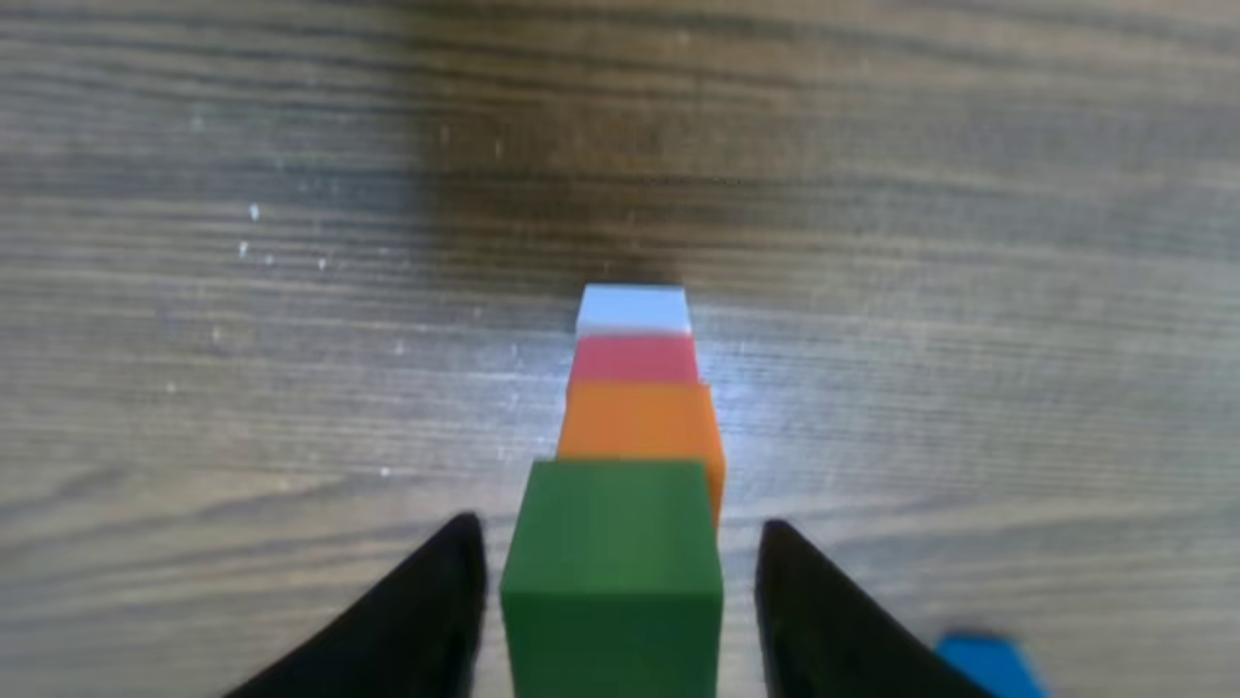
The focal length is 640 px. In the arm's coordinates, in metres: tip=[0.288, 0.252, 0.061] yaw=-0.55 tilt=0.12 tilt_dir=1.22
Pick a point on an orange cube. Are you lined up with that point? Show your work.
Orange cube: at (650, 421)
Going straight down, the gripper lands at: (619, 550)
Gap right in the image: about 0.004 m
Gap up in the image: about 0.014 m
Image right, in the arm's axes = (cos(yaw), sin(yaw)) = (cos(-0.55), sin(-0.55)) = (0.853, -0.523)
Image up, in the arm's axes = (-sin(yaw), cos(yaw)) = (0.523, 0.853)
Move = gap right * image right + gap up * image up = 0.004 * (0.853, -0.523) + 0.014 * (0.523, 0.853) = (0.011, 0.010) m
Target = tip + move = (0.288, 0.252) + (0.011, 0.010) = (0.299, 0.262) m
Length of the move = sqrt(0.011^2 + 0.010^2) = 0.015 m
Lined up (within 0.02 m)? 0.015 < 0.02, so yes
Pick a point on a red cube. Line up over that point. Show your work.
Red cube: at (636, 357)
Going straight down, the gripper lands at: (619, 550)
Gap right in the image: about 0.002 m
Gap up in the image: about 0.016 m
Image right, in the arm's axes = (cos(yaw), sin(yaw)) = (cos(-0.55), sin(-0.55)) = (0.853, -0.523)
Image up, in the arm's axes = (-sin(yaw), cos(yaw)) = (0.523, 0.853)
Move = gap right * image right + gap up * image up = 0.002 * (0.853, -0.523) + 0.016 * (0.523, 0.853) = (0.010, 0.013) m
Target = tip + move = (0.288, 0.252) + (0.010, 0.013) = (0.298, 0.265) m
Length of the move = sqrt(0.010^2 + 0.013^2) = 0.016 m
Lined up already (within 0.02 m)? 0.016 < 0.02, so yes
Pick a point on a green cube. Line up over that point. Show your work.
Green cube: at (611, 569)
Going straight down, the gripper lands at: (619, 550)
Gap right in the image: about -0.001 m
Gap up in the image: about 0.013 m (measured in the arm's xy plane; from this camera angle, the point appears below the landing spot)
Image right, in the arm's axes = (cos(yaw), sin(yaw)) = (cos(-0.55), sin(-0.55)) = (0.853, -0.523)
Image up, in the arm's axes = (-sin(yaw), cos(yaw)) = (0.523, 0.853)
Move = gap right * image right + gap up * image up = -0.001 * (0.853, -0.523) + 0.013 * (0.523, 0.853) = (0.006, 0.012) m
Target = tip + move = (0.288, 0.252) + (0.006, 0.012) = (0.294, 0.264) m
Length of the move = sqrt(0.006^2 + 0.012^2) = 0.013 m
Lined up already (within 0.02 m)? 0.013 < 0.02, so yes
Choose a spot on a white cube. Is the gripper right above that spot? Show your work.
White cube: at (634, 307)
Going straight down, the gripper lands at: (619, 550)
Gap right in the image: about 0.001 m
Gap up in the image: about 0.019 m
Image right, in the arm's axes = (cos(yaw), sin(yaw)) = (cos(-0.55), sin(-0.55)) = (0.853, -0.523)
Image up, in the arm's axes = (-sin(yaw), cos(yaw)) = (0.523, 0.853)
Move = gap right * image right + gap up * image up = 0.001 * (0.853, -0.523) + 0.019 * (0.523, 0.853) = (0.011, 0.016) m
Target = tip + move = (0.288, 0.252) + (0.011, 0.016) = (0.299, 0.268) m
Length of the move = sqrt(0.011^2 + 0.016^2) = 0.019 m
Lined up (within 0.02 m)? 0.019 < 0.02, so yes
